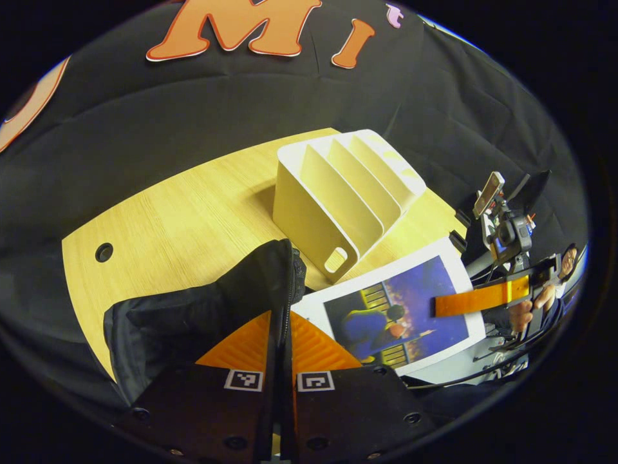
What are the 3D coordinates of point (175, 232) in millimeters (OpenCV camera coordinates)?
(-304, 0, 400)

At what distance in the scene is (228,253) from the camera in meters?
0.403

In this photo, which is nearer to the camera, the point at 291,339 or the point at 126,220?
the point at 291,339

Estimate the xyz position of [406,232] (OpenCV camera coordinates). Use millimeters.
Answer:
(299, 0, 580)

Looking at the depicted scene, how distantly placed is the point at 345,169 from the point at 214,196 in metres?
0.337

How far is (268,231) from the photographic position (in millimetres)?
462

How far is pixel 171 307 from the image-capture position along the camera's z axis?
10.32 inches

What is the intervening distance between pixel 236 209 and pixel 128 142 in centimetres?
34.0

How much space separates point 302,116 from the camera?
0.650 meters

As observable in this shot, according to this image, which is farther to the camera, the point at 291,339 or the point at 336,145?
the point at 336,145

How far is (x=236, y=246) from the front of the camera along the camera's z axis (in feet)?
1.371

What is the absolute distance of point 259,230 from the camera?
45.7 cm

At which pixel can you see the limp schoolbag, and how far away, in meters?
(201, 316), 0.273 meters

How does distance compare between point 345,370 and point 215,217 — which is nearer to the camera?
point 345,370

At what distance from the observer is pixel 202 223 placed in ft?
1.418

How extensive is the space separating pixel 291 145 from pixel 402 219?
43.7 centimetres

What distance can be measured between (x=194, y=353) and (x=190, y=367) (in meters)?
0.269

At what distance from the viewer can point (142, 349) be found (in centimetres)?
19.8
